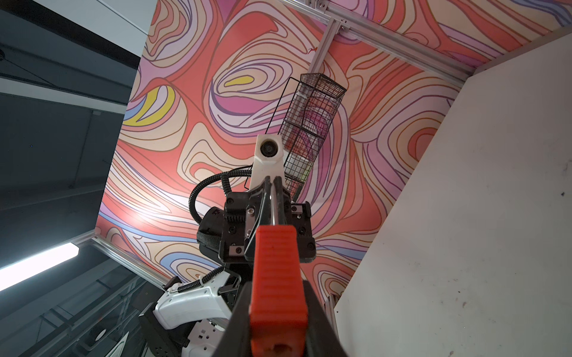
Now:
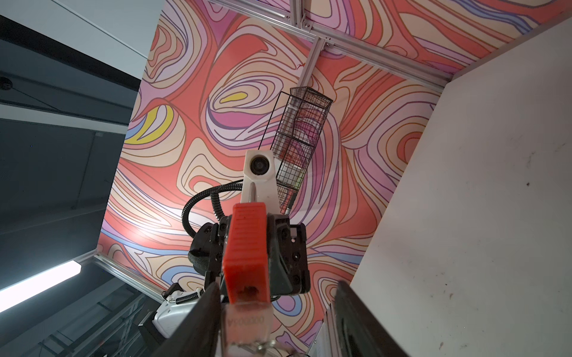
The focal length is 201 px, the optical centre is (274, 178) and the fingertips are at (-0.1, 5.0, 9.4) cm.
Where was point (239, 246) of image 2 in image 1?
[268, 290]
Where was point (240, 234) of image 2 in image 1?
[269, 272]
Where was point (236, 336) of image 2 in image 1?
out of view
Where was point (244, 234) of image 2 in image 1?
[273, 272]
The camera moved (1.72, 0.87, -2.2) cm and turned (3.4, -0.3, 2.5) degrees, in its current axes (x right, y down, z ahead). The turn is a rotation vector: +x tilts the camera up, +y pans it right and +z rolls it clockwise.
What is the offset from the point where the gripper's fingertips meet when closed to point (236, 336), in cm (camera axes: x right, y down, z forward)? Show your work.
In image 1: out of view, so can't triangulate
Depth by eye: about 8.7 cm
Right of the camera: about -1.6 cm
Down from the camera: about 6.5 cm
Offset = (right, down, depth) - fingertips = (-1.6, 6.5, 8.7) - (-0.1, 5.0, 9.4) = (-1.5, 1.5, -0.7) cm
Would the fingertips close on that exact spot? yes
